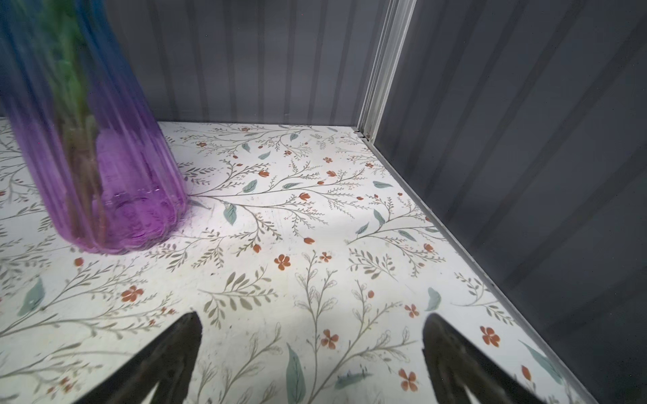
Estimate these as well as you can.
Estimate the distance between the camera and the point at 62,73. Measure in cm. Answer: 13.7 centimeters
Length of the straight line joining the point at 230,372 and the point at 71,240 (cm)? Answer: 17.1 centimeters
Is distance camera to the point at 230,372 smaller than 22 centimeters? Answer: yes
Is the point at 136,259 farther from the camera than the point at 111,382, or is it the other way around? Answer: the point at 136,259
